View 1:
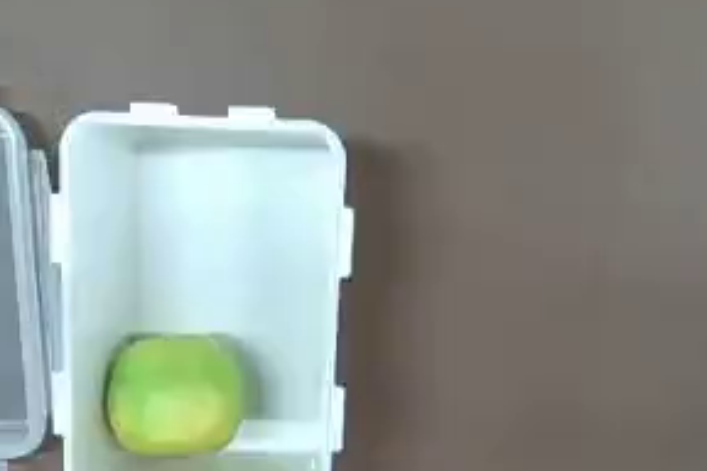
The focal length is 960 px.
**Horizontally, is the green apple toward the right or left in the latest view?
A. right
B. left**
B

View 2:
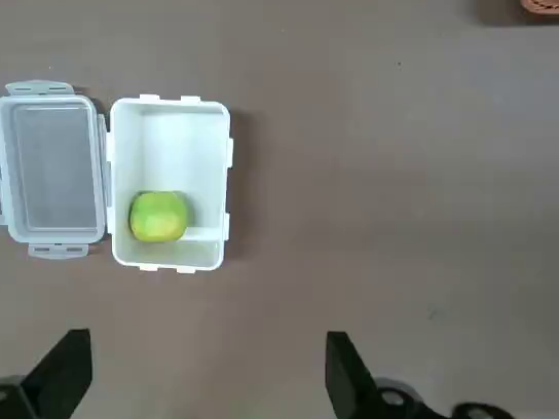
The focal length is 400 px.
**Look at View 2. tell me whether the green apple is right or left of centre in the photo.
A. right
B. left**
B

